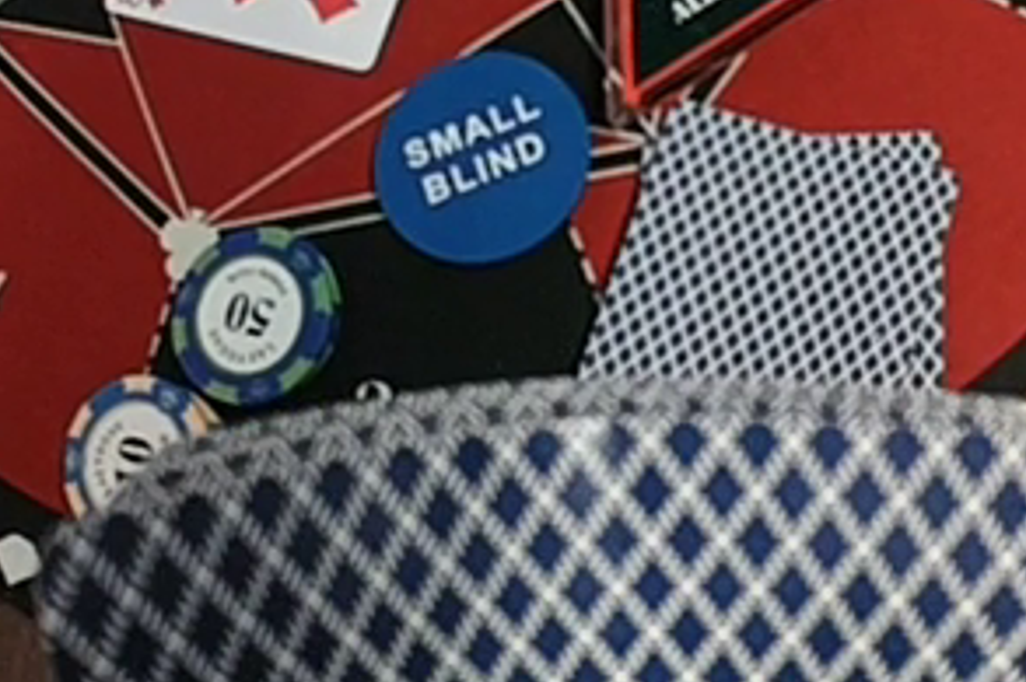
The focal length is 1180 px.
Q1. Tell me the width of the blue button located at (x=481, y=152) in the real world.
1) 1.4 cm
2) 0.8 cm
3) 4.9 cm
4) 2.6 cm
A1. 3

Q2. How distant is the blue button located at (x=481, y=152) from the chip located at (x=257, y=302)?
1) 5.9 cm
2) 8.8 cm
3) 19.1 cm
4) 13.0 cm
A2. 1

